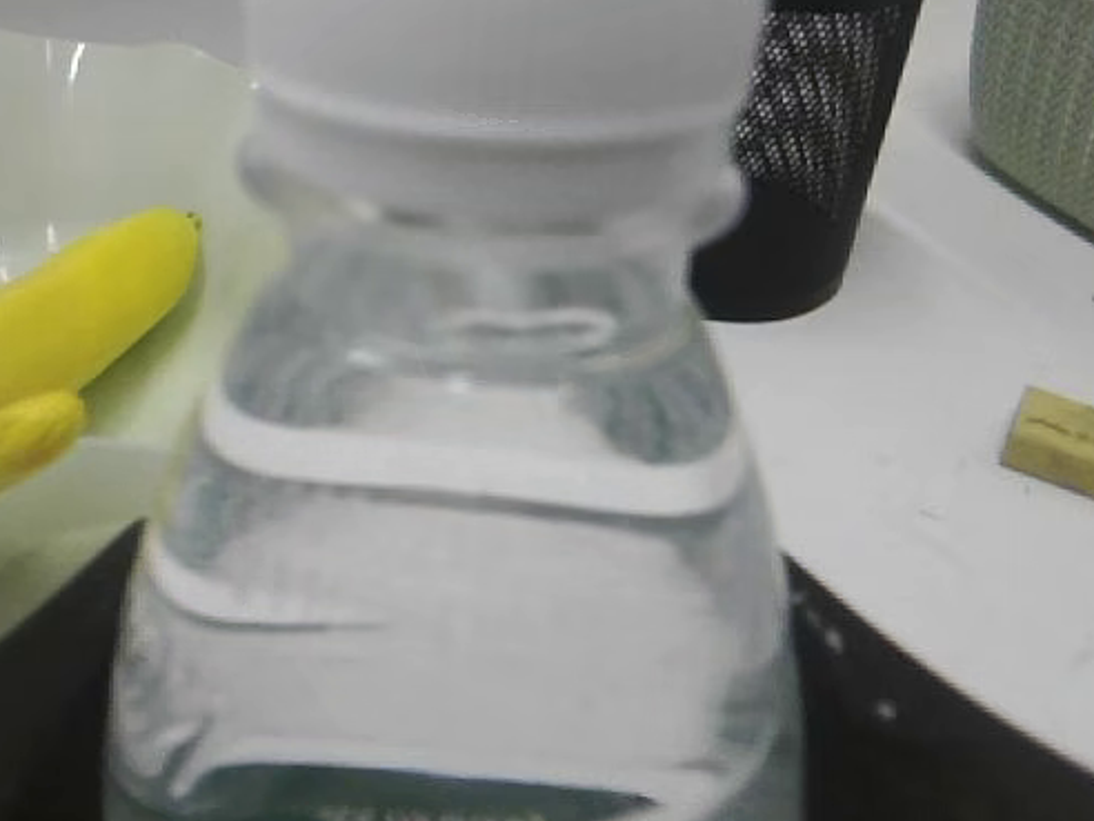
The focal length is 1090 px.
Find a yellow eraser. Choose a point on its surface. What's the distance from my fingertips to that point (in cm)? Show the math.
Where the fingertips would meet: at (442, 624), depth ≈ 12.0 cm
Yellow eraser: at (1070, 443), depth ≈ 26.6 cm
Ahead = object depth − fingertip depth = 26.6 − 12.0 = 14.6 cm
Right of the fingertips ≈ 15.5 cm
Down from the fingertips ≈ -0.1 cm
Total distance = √(ahead² + right² + down²) = √(14.6² + 15.5² + (-0.1)²) = 21.3 cm
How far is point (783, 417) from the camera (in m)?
0.289
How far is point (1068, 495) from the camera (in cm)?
26.8
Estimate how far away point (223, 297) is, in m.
0.312
